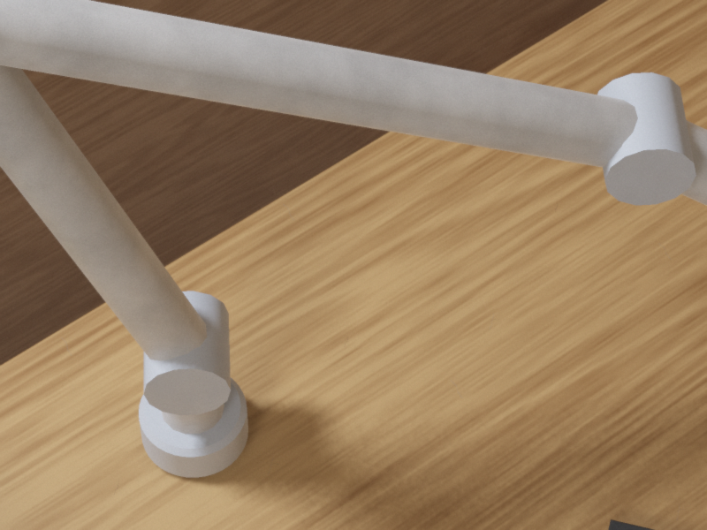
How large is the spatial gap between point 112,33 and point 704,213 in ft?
1.976

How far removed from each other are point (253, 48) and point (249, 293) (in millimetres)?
395

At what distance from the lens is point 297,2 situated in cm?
206.3

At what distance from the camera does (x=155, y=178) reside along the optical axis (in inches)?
82.99

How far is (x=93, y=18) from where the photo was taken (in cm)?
121.3

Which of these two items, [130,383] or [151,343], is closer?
[151,343]

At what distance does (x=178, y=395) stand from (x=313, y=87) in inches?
10.92

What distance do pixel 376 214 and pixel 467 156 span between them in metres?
0.089

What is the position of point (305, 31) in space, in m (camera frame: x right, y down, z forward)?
(-0.045, -0.219, 2.103)

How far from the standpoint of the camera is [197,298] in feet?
4.804

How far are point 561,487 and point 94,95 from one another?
643mm

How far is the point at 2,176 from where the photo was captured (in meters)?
1.955

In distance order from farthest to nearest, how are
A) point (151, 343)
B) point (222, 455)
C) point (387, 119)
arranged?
point (222, 455)
point (151, 343)
point (387, 119)

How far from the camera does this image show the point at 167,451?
1.508 m

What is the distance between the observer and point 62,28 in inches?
47.37

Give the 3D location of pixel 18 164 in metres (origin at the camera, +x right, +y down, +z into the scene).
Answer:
(-0.190, -0.057, 1.269)

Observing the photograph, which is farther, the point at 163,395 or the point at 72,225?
the point at 163,395

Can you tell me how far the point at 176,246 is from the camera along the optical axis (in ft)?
7.253

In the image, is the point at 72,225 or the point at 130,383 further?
the point at 130,383

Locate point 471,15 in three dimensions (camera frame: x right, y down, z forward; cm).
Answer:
(11.9, -25.3, 227.3)

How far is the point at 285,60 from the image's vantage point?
126.2cm

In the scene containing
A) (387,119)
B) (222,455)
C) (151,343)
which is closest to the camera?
(387,119)

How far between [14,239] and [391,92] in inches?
32.01
